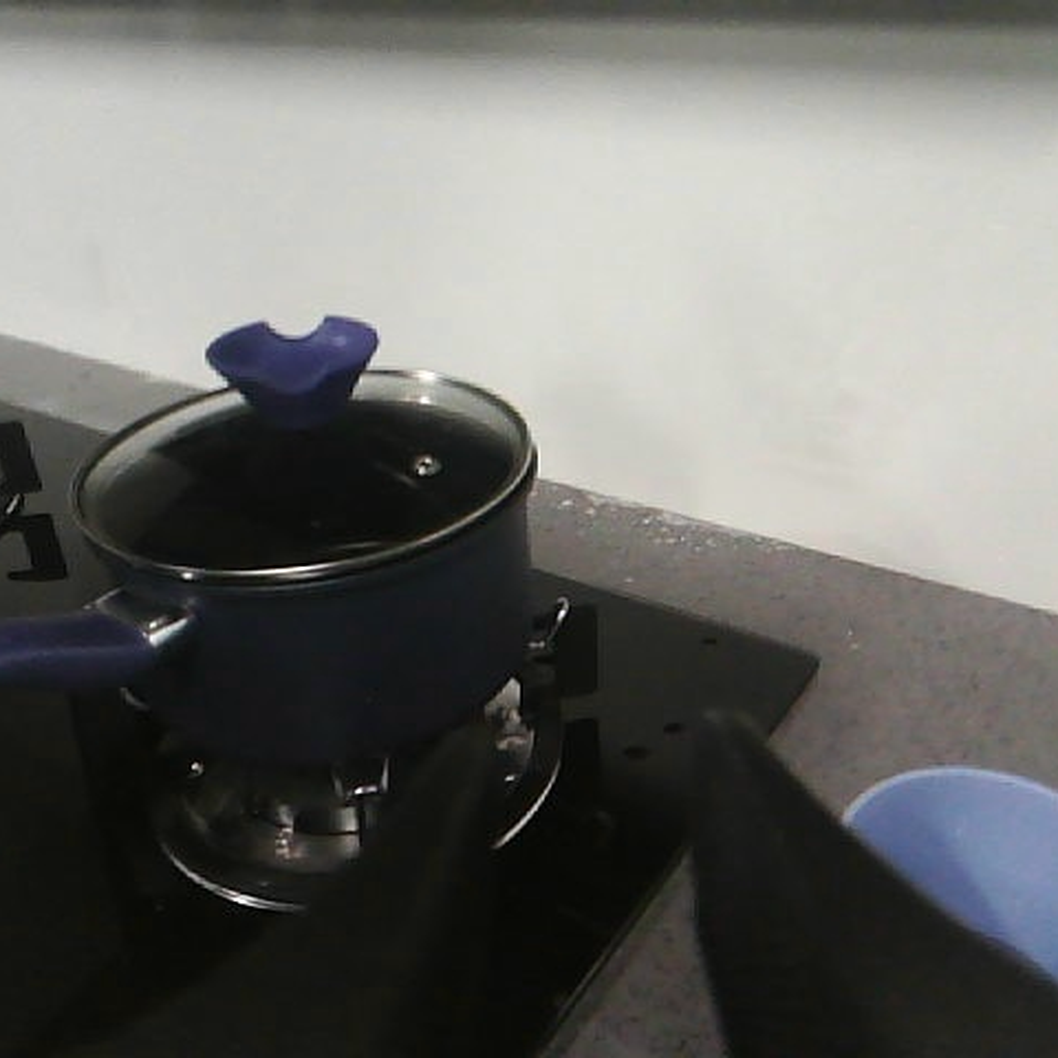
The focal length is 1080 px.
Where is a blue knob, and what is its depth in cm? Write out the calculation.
Pixel: (289, 366)
Opposite edges: (225, 380), (363, 368)
Size in pixels = √((363 - 225)² + (380 - 368)²) = 139 px
Physical size ≈ 4.9 cm
Distance = focal length · physical size / size in pixels = 1080 · 4.9 / 139 = 38.1 cm
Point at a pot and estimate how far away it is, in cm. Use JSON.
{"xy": [340, 620], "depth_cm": 35.2}
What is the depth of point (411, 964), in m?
0.071
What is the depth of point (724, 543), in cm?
63.4
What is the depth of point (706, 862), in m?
0.108
